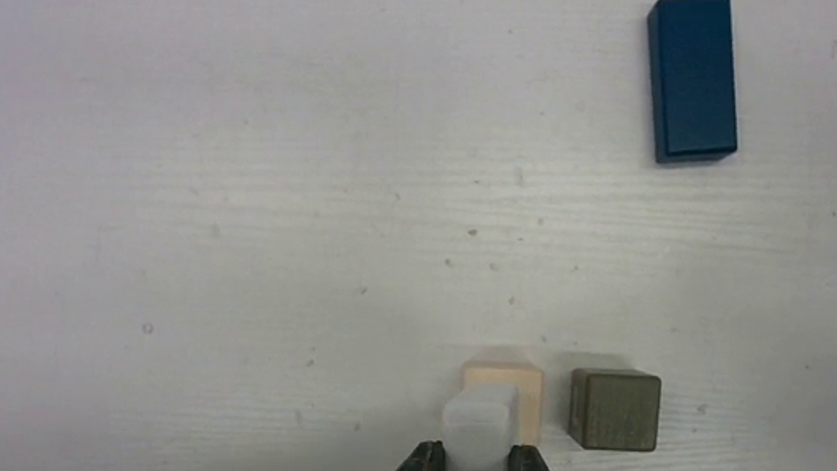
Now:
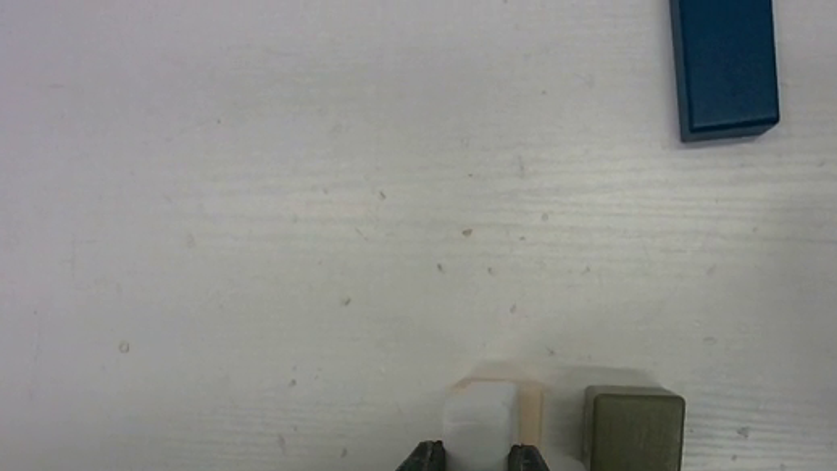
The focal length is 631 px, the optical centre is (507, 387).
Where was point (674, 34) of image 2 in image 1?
[653, 71]
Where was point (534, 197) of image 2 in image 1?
[531, 204]
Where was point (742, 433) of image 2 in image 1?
[701, 409]
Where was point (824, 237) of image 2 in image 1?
[769, 247]
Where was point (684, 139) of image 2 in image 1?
[659, 160]
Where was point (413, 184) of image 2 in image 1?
[425, 188]
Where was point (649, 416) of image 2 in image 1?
[632, 393]
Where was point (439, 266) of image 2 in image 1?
[447, 262]
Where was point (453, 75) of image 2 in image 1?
[463, 93]
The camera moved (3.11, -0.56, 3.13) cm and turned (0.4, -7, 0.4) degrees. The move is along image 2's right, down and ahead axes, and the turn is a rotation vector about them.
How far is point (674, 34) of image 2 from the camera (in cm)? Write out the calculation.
Same point in image 1: (653, 71)
Lens distortion: small
Corrected for the turn = (653, 71) rotated by (-0.4, 7, -0.4) degrees = (734, 64)
Parallax in x = 734 - 674 = 60 px
Pixels from centre = 734 - 507 = 227 px
Depth = (focal length × move right - pixels from centre × move ahead) / parallax = (631 × 3.11 - 227 × 3.13) / 60 = (1962.41 - 710.51) / 60 = 1251.9 / 60 = 20.9 cm
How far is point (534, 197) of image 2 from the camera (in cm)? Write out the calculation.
Same point in image 1: (531, 204)
Lens distortion: small
Corrected for the turn = (531, 204) rotated by (-0.4, 7, -0.4) degrees = (608, 206)
Parallax in x = 608 - 534 = 74 px
Pixels from centre = 608 - 507 = 101 px
Depth = (focal length × move right - pixels from centre × move ahead) / parallax = (631 × 3.11 - 101 × 3.13) / 74 = (1962.41 - 316.13) / 74 = 1646.28 / 74 = 22.2 cm
